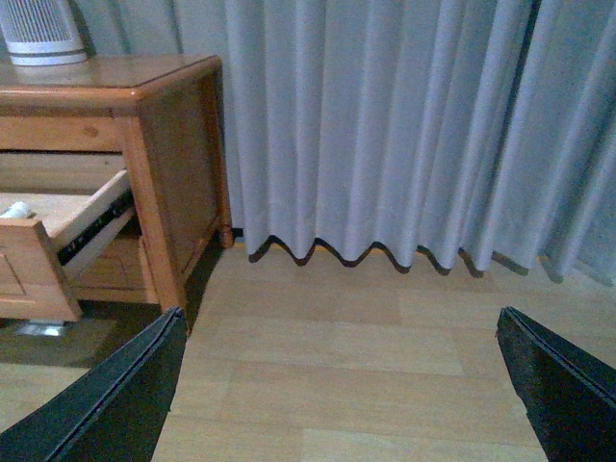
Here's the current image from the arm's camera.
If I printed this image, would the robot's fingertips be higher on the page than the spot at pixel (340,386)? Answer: yes
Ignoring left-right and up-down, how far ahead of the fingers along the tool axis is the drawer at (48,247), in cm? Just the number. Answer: 27.1
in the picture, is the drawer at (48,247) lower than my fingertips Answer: no
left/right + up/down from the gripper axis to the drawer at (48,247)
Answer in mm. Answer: left by 289, down by 147
